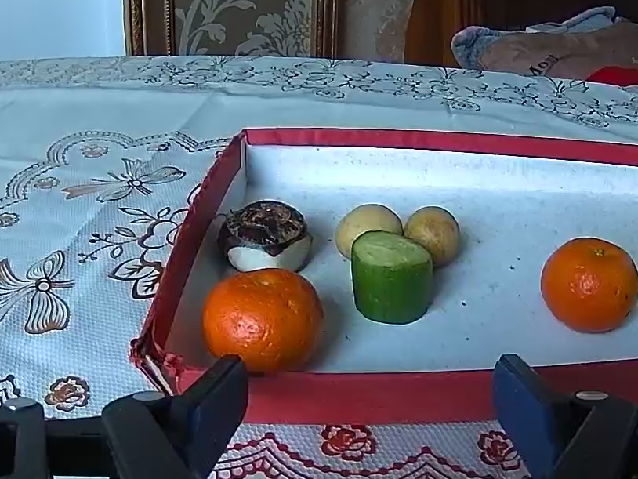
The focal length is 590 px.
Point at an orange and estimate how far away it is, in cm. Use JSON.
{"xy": [592, 285], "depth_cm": 23.1}
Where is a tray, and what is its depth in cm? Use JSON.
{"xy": [518, 197], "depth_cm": 35.3}
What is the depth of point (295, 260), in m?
0.261
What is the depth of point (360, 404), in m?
0.182
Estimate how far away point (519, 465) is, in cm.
18.5
